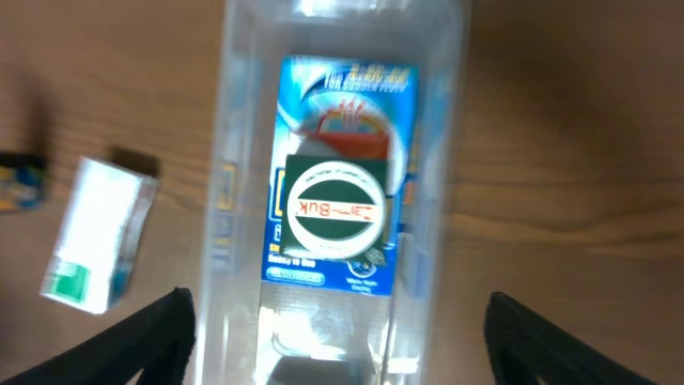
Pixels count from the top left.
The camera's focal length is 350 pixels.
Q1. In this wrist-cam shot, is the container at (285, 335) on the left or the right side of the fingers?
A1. Left for the container at (285, 335).

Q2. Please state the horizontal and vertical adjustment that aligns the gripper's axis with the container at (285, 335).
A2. It's 4.8 centimetres to the left and 17.1 centimetres down.

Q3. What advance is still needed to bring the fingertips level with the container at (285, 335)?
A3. The container at (285, 335) is 15.2 centimetres ahead.

